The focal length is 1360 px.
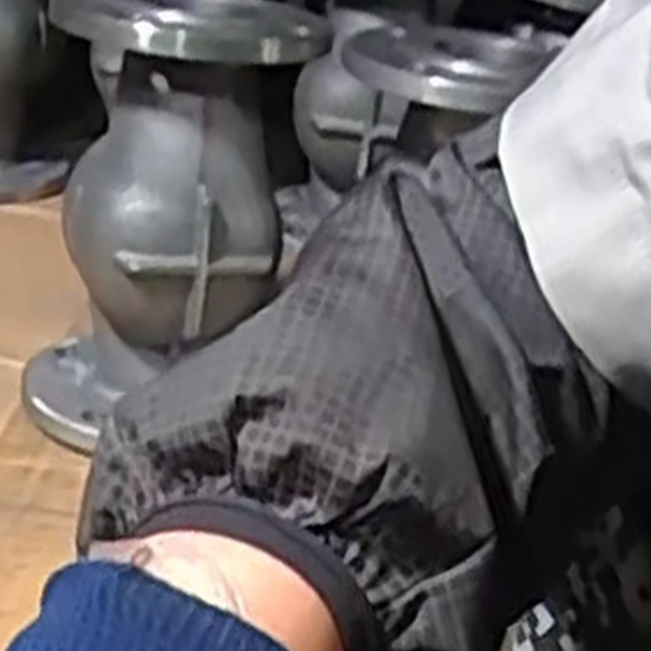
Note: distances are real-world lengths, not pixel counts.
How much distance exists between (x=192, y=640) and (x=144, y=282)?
2.000 feet

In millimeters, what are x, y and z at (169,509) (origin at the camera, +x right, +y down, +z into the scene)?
(-31, 37, 274)

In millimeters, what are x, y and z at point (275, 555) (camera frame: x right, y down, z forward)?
(-9, 43, 257)

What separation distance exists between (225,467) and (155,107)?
575 mm

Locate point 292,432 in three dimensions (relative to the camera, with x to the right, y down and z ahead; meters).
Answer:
(-0.006, 0.020, 0.258)

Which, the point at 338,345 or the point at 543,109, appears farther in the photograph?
the point at 543,109

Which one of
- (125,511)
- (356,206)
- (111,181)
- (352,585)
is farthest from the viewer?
(111,181)

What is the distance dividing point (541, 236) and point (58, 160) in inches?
43.37

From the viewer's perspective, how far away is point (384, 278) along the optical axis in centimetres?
29.2

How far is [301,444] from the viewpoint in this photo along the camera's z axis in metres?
0.257

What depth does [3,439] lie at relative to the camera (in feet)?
2.947

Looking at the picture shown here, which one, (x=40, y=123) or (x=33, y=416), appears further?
(x=40, y=123)

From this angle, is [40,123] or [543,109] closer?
[543,109]

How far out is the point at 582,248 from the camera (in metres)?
0.313

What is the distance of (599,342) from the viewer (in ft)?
1.036

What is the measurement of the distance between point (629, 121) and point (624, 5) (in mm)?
45

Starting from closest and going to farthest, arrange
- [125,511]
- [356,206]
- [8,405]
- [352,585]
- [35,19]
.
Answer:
[352,585] < [125,511] < [356,206] < [8,405] < [35,19]

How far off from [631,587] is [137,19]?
467 millimetres

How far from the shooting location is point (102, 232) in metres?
0.849

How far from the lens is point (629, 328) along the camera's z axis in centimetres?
30.9

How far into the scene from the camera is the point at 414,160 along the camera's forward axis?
0.808 m

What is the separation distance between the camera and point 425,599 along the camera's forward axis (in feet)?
0.860

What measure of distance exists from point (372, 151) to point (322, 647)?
0.924 meters
